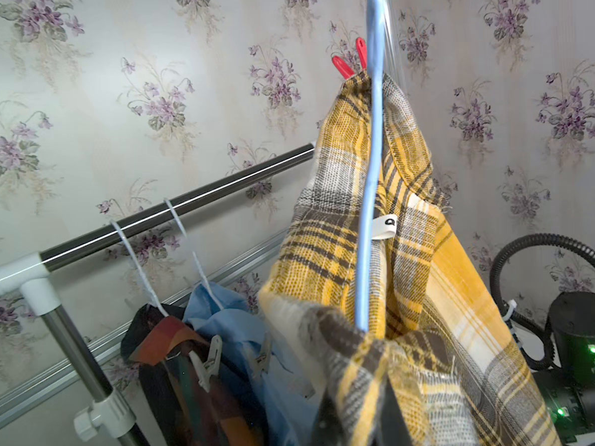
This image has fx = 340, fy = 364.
Taking the dark plaid shirt at pixel [197, 392] as the closer one, how much farther is pixel [297, 125]? (in cm) Round it. Answer: Compared with the dark plaid shirt at pixel [197, 392], pixel [297, 125] is farther from the lens by 38 cm.
